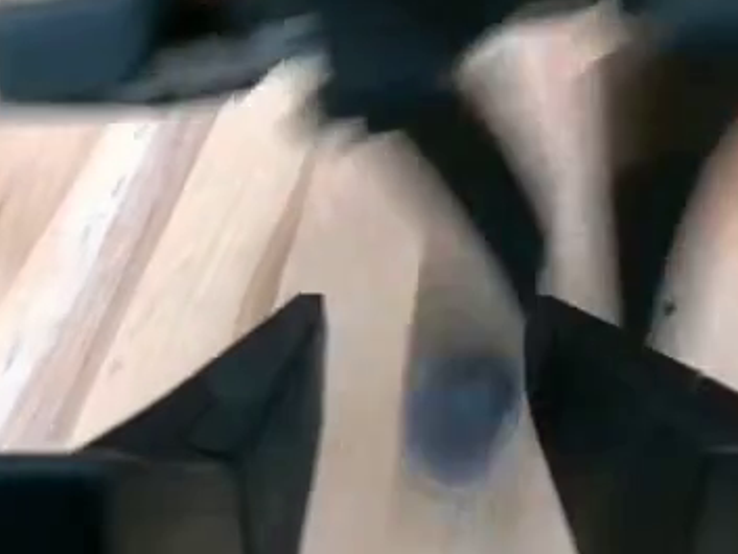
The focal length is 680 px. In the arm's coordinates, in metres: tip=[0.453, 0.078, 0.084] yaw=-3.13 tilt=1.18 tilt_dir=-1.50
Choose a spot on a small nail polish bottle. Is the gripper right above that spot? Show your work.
Small nail polish bottle: at (463, 414)
Spot straight below the gripper: (449, 512)
Offset right in the image ≈ 0.006 m
Offset up in the image ≈ 0.024 m
Image right, in the arm's axes = (cos(yaw), sin(yaw)) = (cos(-3.13), sin(-3.13)) = (-1.000, -0.012)
Image up, in the arm's axes = (-sin(yaw), cos(yaw)) = (0.012, -1.000)
Move = offset right × image right + offset up × image up = 0.006 × (-1.000, -0.012) + 0.024 × (0.012, -1.000) = (-0.006, -0.024) m
Target = tip + move = (0.453, 0.078) + (-0.006, -0.024) = (0.447, 0.054) m
Distance to move = √((-0.006)² + (-0.024)²) = 0.025 m
Lined up (within 0.02 m)? 0.025 ≥ 0.02, so no
